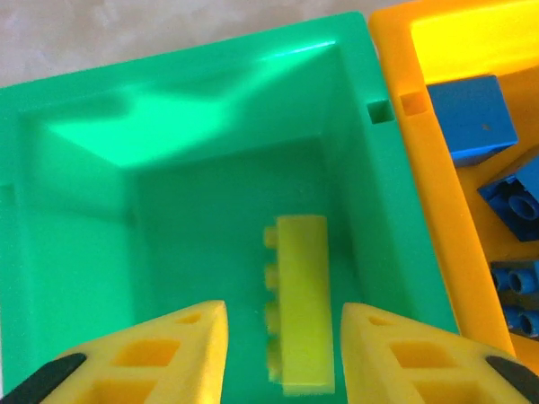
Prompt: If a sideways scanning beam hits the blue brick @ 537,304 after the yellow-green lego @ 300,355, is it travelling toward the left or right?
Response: right

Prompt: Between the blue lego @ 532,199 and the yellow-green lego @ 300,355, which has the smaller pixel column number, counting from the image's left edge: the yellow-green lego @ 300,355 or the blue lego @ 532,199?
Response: the yellow-green lego

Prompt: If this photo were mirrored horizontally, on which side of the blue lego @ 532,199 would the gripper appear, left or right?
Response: right

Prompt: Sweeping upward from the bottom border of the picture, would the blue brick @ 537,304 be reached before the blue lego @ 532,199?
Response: yes

